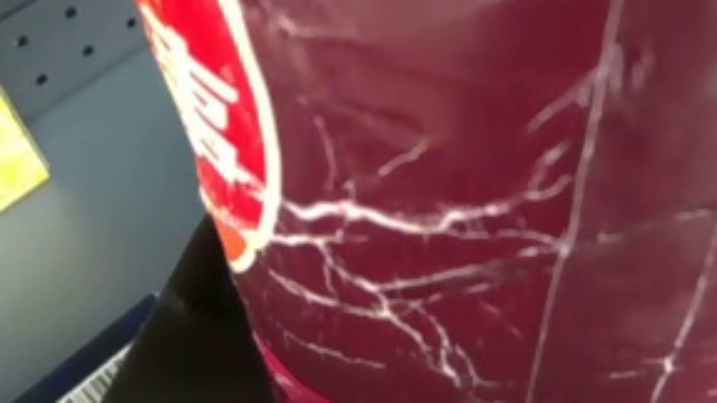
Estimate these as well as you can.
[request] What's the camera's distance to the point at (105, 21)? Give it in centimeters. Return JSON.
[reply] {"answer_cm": 37.2}
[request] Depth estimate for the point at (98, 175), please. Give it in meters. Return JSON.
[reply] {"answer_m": 0.370}
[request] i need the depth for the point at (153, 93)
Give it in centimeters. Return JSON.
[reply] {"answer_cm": 39.2}
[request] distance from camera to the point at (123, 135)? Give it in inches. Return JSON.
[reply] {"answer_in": 15.0}
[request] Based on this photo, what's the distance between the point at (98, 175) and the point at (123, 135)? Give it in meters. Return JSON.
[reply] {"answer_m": 0.023}
